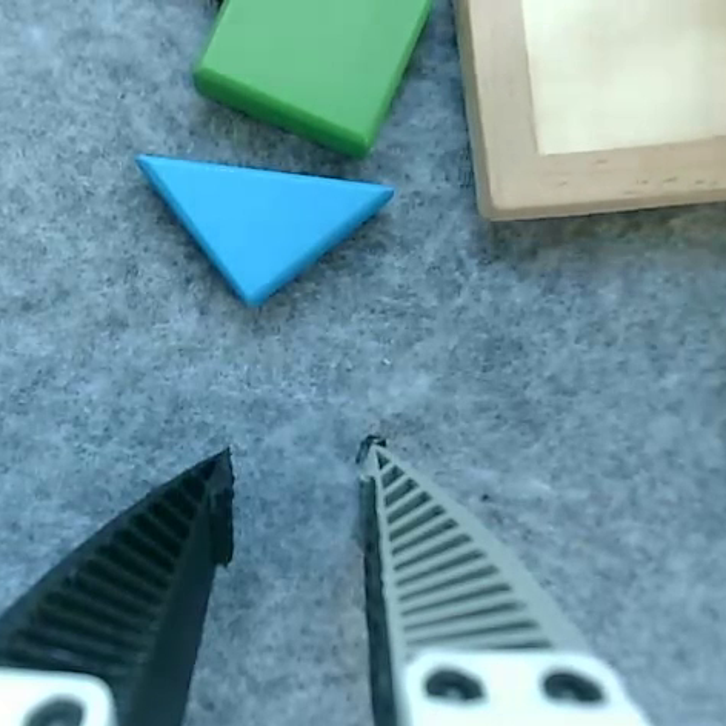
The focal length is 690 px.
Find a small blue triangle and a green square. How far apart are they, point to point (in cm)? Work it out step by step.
Small blue triangle: pixel (262, 216), depth ≈ 12.2 cm
Green square: pixel (316, 62), depth ≈ 12.2 cm
Offset in the image plane ≈ 2.8 cm
Depth offset = 12.2 − 12.2 = 0.0 cm
Total distance = √(offset in the image plane² + depth offset²) = √(2.8² + 0.0²) = 2.8 cm
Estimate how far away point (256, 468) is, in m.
0.126
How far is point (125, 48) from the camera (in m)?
0.131
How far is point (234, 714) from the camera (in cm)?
12.3
